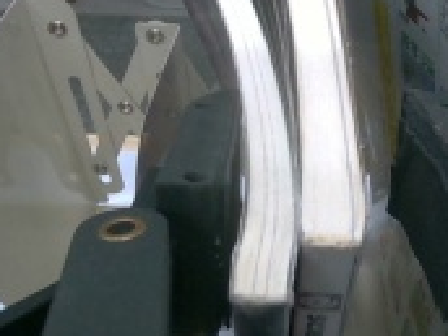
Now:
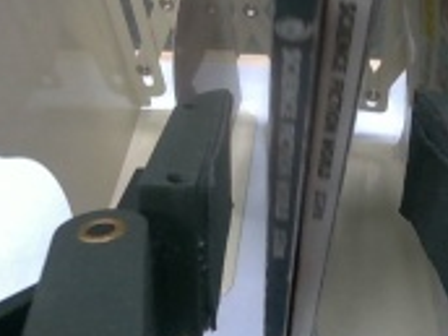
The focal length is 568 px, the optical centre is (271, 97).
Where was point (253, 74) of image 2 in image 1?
hidden
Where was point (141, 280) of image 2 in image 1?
on the gripper
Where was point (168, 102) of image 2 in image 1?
[125, 198]
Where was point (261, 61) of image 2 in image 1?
hidden
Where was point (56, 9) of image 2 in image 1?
[7, 127]
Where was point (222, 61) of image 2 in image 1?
hidden
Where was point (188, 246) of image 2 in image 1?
on the gripper
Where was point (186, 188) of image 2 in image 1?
on the gripper
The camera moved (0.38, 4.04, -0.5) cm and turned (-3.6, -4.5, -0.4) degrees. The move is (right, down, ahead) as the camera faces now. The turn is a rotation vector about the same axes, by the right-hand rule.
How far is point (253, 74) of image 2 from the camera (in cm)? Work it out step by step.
Same point in image 1: hidden, so can't triangulate
Depth by eye ≈ 42.1 cm
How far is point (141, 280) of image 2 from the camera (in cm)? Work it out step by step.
Same point in image 1: it moves with the camera, so can't triangulate
Depth by eye ≈ 5.9 cm
